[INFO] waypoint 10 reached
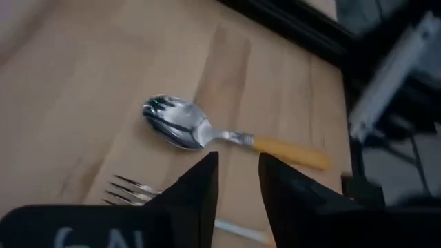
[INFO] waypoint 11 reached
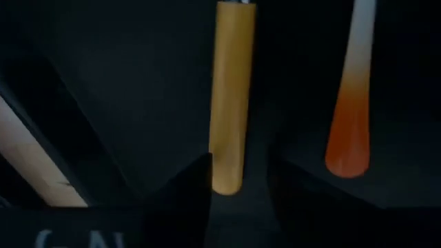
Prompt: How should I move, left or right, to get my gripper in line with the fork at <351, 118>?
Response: Right.

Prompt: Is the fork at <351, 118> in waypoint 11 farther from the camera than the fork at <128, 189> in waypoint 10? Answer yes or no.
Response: No.

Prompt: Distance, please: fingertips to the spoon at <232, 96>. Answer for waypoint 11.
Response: 35 mm.

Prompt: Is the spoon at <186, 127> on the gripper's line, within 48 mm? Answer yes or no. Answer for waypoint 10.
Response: Yes.

